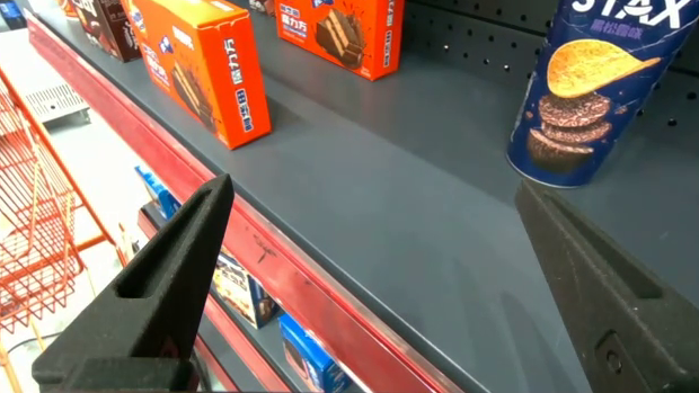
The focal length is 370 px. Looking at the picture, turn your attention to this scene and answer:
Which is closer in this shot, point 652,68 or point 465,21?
point 652,68

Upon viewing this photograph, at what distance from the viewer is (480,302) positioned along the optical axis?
22.2 centimetres

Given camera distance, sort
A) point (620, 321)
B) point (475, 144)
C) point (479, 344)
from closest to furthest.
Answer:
point (620, 321), point (479, 344), point (475, 144)

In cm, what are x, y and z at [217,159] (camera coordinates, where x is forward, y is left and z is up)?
(32.2, 11.6, 3.2)

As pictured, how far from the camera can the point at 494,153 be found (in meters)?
0.32

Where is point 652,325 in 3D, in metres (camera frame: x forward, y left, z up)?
(0.069, -0.057, -0.025)

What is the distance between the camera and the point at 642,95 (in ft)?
0.73

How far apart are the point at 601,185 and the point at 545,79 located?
10.9cm

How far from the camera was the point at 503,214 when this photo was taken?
270 millimetres

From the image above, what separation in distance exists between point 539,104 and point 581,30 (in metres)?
0.06

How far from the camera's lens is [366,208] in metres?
0.28

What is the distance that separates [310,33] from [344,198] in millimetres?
257

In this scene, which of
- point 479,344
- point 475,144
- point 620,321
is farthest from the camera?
point 475,144

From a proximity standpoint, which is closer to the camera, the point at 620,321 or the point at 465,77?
the point at 620,321

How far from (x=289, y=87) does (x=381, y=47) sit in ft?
0.35

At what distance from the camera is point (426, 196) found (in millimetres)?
288

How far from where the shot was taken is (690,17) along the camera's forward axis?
18.8 cm

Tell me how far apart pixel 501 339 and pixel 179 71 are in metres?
0.33

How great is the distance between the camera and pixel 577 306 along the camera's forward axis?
0.291 ft

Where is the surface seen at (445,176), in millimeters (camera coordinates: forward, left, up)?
(301, -79, 16)

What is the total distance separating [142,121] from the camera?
38.7 cm

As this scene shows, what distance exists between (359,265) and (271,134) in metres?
0.16
